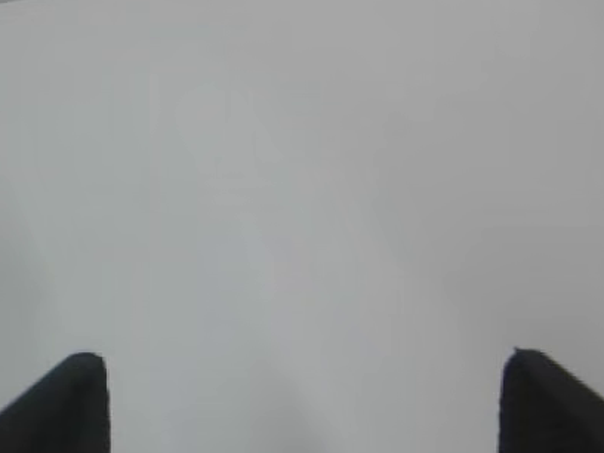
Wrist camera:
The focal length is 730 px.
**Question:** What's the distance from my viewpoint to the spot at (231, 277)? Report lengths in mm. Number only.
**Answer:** 243

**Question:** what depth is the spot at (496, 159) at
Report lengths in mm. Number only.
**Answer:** 294

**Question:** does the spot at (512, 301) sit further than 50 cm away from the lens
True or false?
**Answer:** False.

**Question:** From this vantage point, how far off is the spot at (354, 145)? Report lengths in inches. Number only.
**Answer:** 11.8

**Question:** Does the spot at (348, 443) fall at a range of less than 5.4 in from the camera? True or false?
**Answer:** False.

